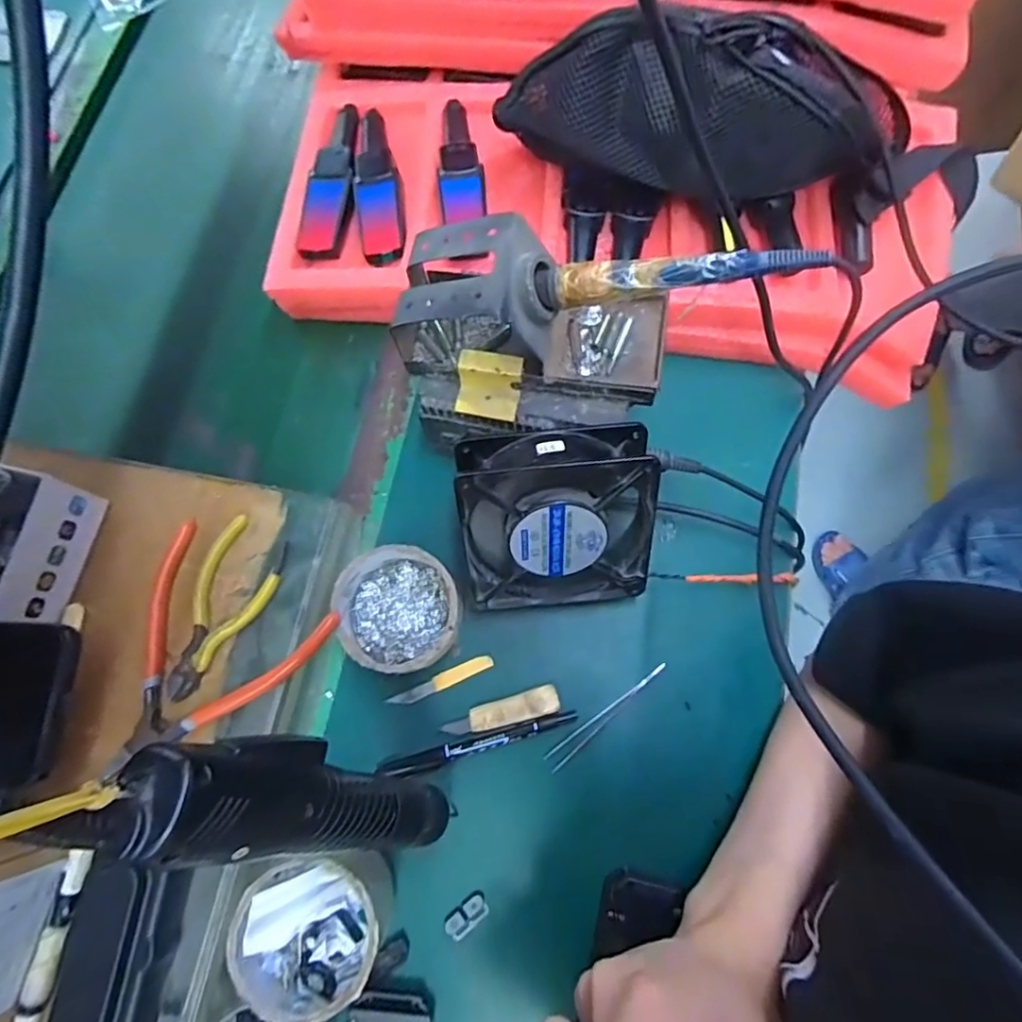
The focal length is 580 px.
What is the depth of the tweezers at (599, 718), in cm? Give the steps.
Edges: (552, 769), (665, 663)
Physical size parallel to the image plane ≈ 10.7 cm
Size in pixels = √((665 − 552)² + (769 − 663)²) = 155 px
Depth = focal length × physical size / size in pixels = 580 × 10.7 / 155 = 40.0 cm
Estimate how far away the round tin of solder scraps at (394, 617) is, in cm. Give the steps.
Edges: (394, 544), (394, 674)
Physical size parallel to the image plane ≈ 8.9 cm
Size in pixels = 674 − 544 = 130 px
Depth = focal length × physical size / size in pixels = 580 × 8.9 / 130 = 39.7 cm
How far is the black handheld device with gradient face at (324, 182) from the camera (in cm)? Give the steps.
Edges: (346, 105), (317, 260)
Physical size parallel to the image plane ≈ 13.2 cm
Size in pixels = √((346 − 317)² + (260 − 105)²) = 158 px
Depth = focal length × physical size / size in pixels = 580 × 13.2 / 158 = 48.5 cm
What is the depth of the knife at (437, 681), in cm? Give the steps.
Edges: (394, 704), (491, 658)
Physical size parallel to the image plane ≈ 7.6 cm
Size in pixels = √((491 − 394)² + (704 − 658)²) = 107 px
Depth = focal length × physical size / size in pixels = 580 × 7.6 / 107 = 41.2 cm
